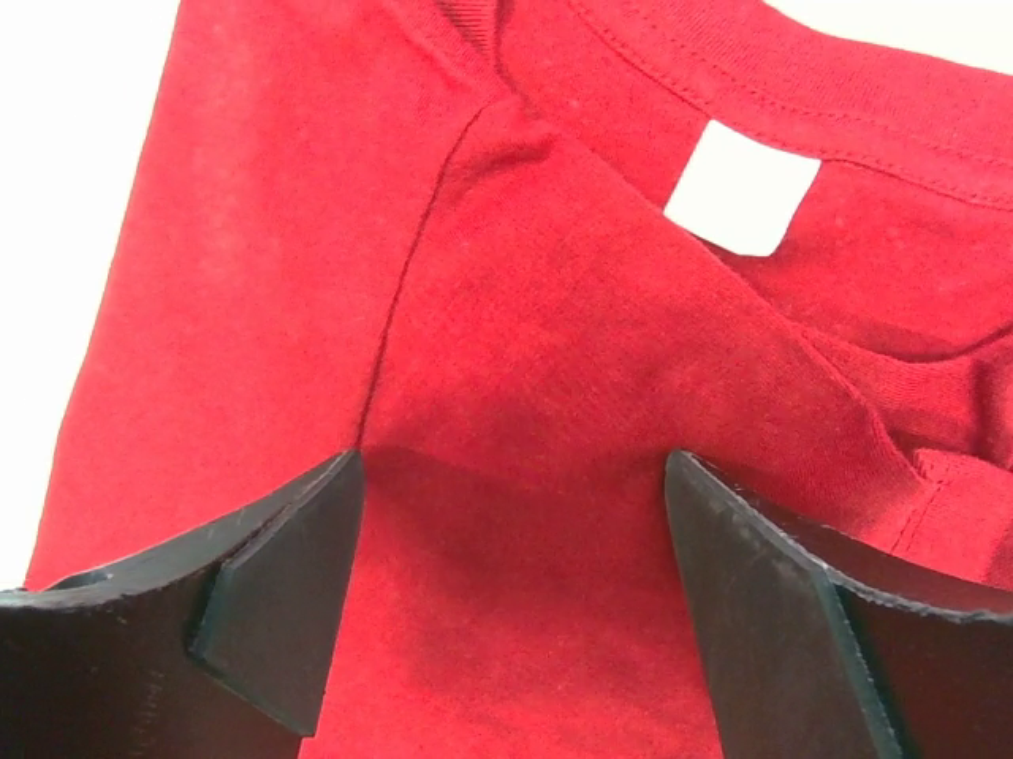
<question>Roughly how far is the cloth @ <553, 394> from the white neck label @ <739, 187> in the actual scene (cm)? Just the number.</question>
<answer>6.1</answer>
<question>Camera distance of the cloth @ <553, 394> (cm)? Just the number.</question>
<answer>13.8</answer>
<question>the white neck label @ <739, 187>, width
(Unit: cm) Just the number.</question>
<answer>2.6</answer>
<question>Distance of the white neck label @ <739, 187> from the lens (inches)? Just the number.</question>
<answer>5.3</answer>
